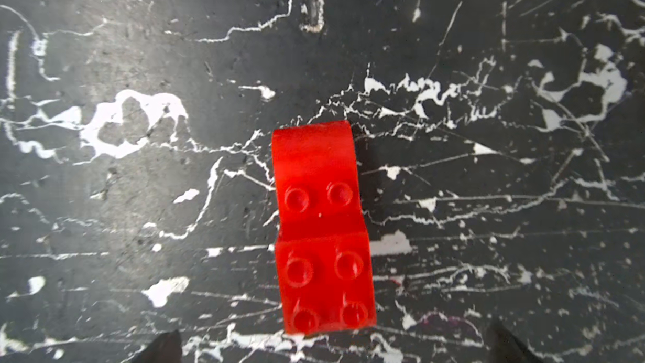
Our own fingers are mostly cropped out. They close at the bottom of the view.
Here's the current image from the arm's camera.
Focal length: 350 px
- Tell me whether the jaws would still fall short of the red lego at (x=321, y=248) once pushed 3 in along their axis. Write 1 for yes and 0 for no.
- 0
